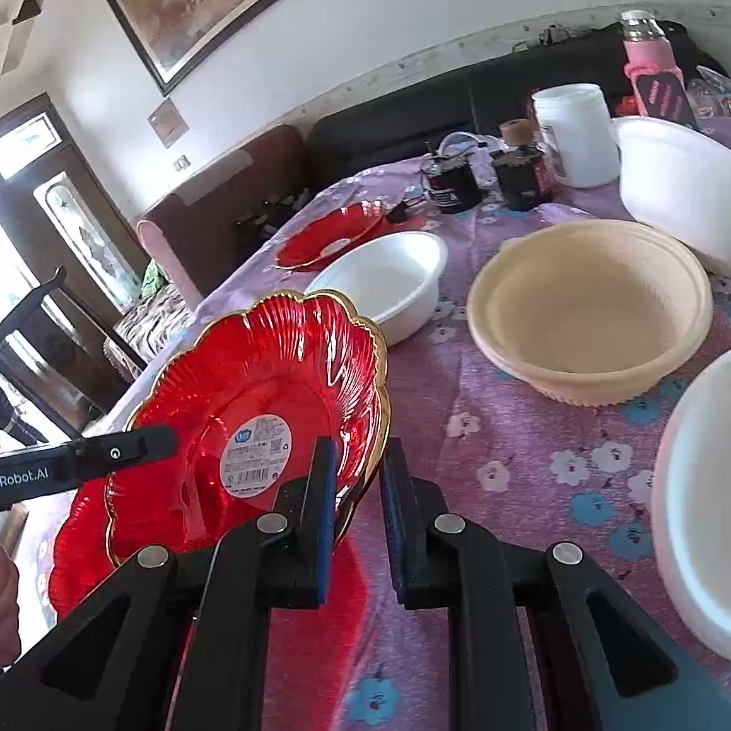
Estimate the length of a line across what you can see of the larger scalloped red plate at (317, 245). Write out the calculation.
Real size ~ 15.9 cm
Edges: (281, 267), (383, 204)
Apparent size = sqrt((383 - 281)**2 + (267 - 204)**2) = 120 px
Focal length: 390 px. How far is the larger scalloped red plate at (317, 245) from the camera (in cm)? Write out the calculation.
Distance = focal length * real size / apparent size = 390 * 15.9 / 120 = 51.7 cm
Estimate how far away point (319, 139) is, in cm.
163.9
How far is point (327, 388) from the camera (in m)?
0.174
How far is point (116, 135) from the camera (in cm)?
231.6
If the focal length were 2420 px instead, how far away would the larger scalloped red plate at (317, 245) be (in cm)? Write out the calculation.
Distance = focal length * real size / apparent size = 2420 * 15.9 / 120 = 320.6 cm
